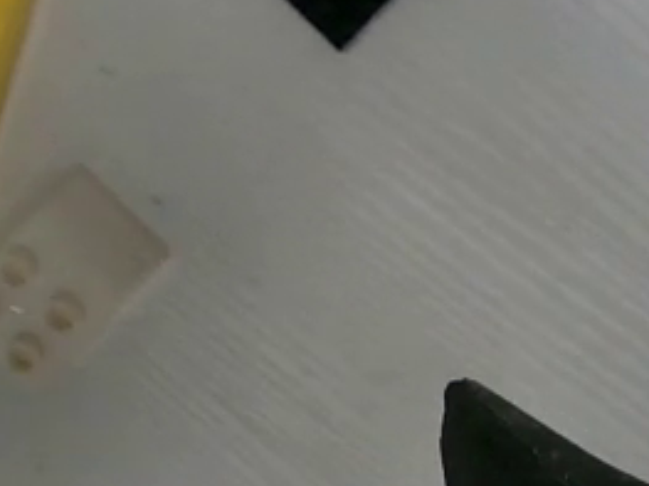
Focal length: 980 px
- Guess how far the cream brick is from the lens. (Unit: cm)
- 24.3cm
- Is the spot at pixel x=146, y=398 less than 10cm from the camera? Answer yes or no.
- No
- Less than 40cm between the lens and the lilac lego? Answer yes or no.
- Can't see any lilac lego
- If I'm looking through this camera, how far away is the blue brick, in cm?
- Not in view
